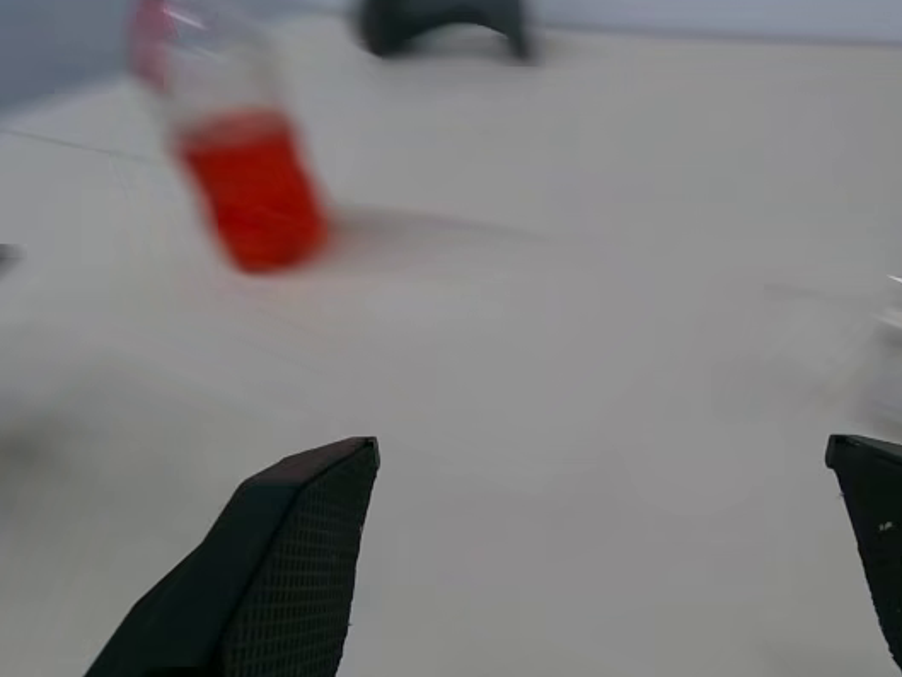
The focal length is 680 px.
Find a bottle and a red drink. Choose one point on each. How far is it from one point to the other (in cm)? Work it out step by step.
Bottle: pixel (198, 53), depth ≈ 29.9 cm
Red drink: pixel (251, 198), depth ≈ 33.5 cm
Offset across the image ≈ 5.6 cm
Depth offset = 33.5 − 29.9 = 3.6 cm
Straight-line distance = √(offset across the image² + depth offset²) = √(5.6² + 3.6²) = 6.7 cm
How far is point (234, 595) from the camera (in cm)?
6.0
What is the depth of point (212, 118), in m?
0.310
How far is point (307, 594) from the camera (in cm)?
7.3
